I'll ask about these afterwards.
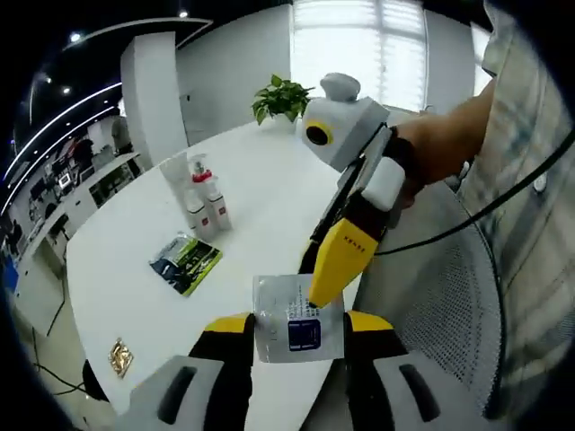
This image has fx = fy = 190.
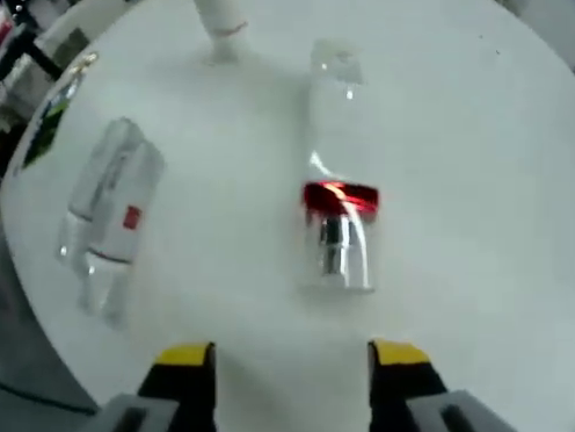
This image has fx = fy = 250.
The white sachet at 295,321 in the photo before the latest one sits 11.2 cm from the camera.
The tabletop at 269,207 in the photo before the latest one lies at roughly 45.8 cm from the camera.
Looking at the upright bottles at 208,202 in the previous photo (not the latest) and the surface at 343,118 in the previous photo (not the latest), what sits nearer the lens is the surface at 343,118 in the previous photo (not the latest).
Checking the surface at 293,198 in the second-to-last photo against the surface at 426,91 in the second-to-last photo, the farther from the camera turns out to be the surface at 426,91 in the second-to-last photo.
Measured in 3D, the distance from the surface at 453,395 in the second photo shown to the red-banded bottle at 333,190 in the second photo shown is 9.6 cm.
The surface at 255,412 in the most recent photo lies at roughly 11.2 cm from the camera.
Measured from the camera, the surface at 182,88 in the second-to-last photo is 228.5 cm away.
